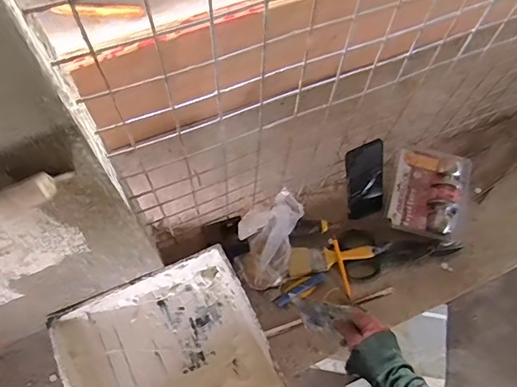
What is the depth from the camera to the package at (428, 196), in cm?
94.2
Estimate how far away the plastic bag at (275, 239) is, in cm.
86.1
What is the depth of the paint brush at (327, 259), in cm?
90.1
